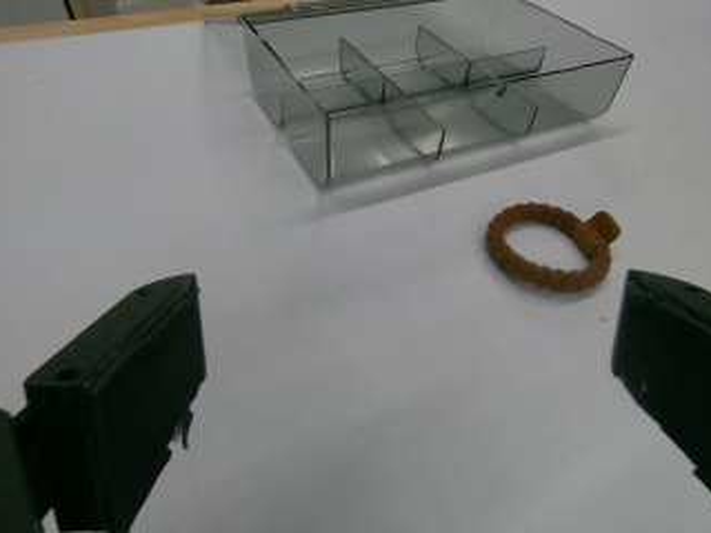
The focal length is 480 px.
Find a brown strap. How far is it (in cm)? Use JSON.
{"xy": [592, 234], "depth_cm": 21.1}
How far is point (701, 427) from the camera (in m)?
0.075
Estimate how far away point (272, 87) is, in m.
0.257
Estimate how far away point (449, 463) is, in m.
0.149
